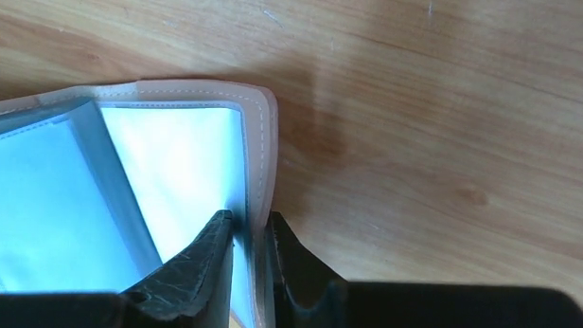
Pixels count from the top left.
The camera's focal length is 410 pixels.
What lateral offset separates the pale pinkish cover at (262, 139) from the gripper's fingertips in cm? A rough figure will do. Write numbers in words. One centimetre to the right
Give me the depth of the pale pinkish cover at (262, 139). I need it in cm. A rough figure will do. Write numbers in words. Thirteen centimetres
